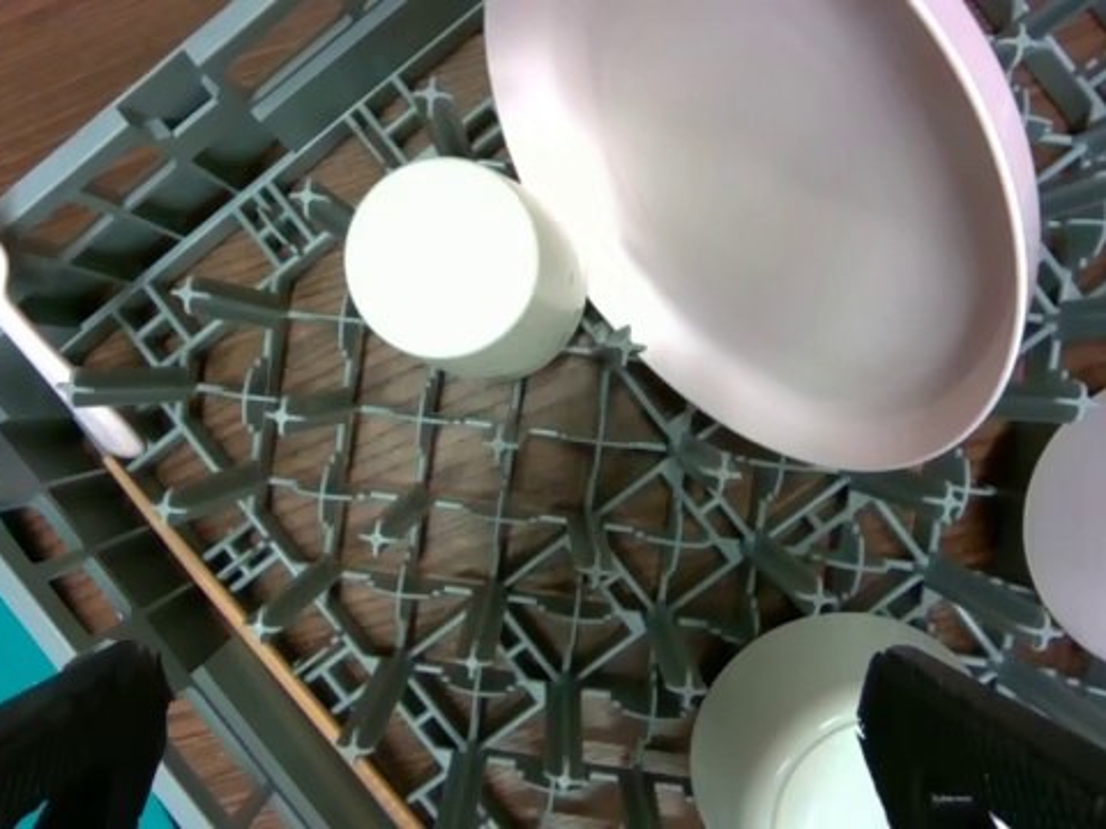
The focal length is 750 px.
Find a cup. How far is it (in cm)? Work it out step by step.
Location: (464, 277)
Opposite edges: (421, 358), (510, 181)
Span in the image = sqrt((510 - 421)^2 + (358 - 181)^2) = 198 px
Physical span ≈ 5.5 cm
Distance = focal length * physical span / span in the image = 750 * 5.5 / 198 = 20.8 cm
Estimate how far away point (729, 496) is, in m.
0.331
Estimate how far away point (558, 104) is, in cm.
24.9
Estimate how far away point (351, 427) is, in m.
0.347
